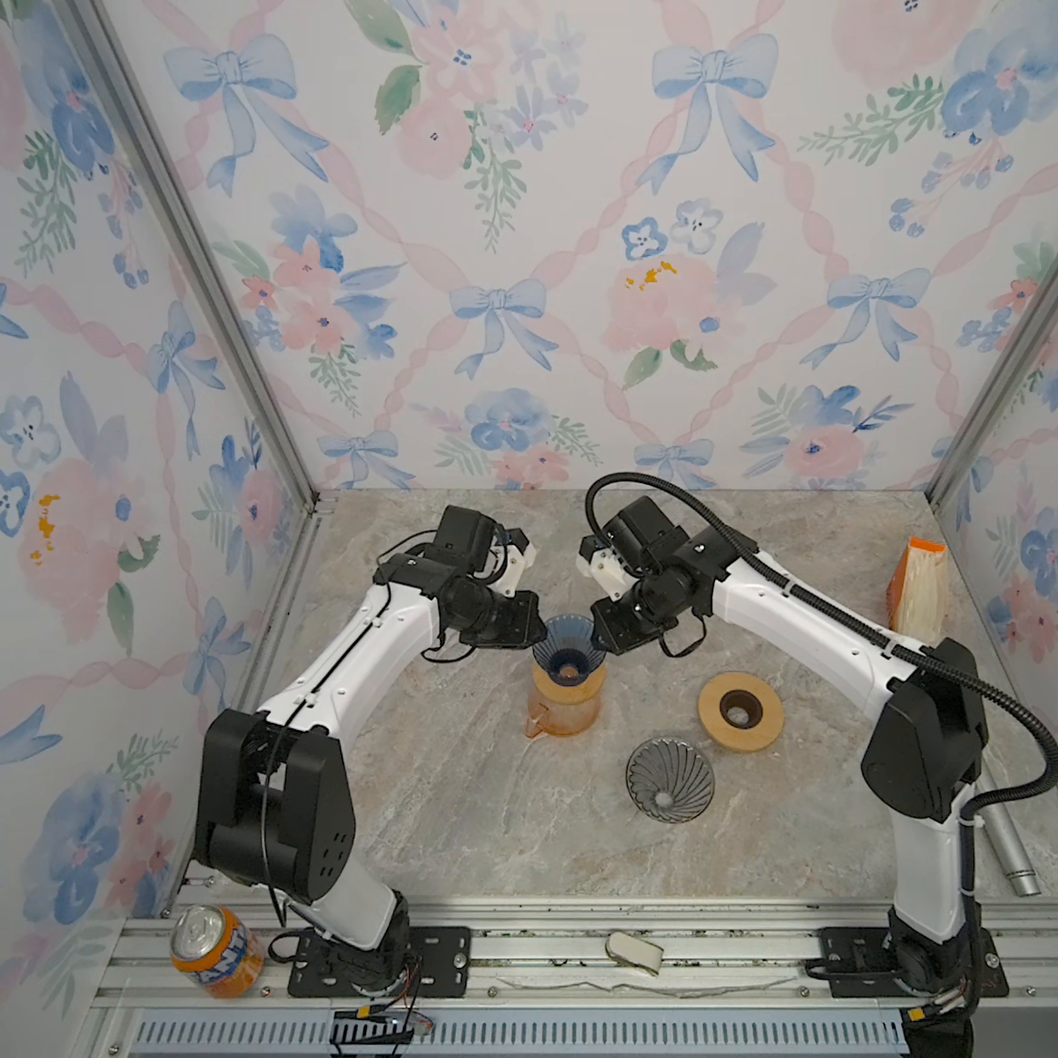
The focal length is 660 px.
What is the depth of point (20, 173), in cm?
63.1
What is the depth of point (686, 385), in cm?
109.1
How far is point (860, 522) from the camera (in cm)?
119.4
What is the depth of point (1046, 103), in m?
0.787
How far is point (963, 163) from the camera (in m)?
0.838
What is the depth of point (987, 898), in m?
0.806
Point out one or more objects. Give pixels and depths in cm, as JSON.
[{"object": "blue ribbed dripper", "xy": [568, 656], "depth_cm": 89.8}, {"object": "white small block on rail", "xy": [637, 950], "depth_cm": 74.1}, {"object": "orange glass carafe", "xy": [556, 711], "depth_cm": 93.8}, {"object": "silver microphone", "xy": [1025, 883], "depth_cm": 79.5}, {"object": "orange coffee filter pack", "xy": [918, 581], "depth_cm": 98.0}, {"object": "grey ribbed glass dripper", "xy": [669, 779], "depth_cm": 85.7}]
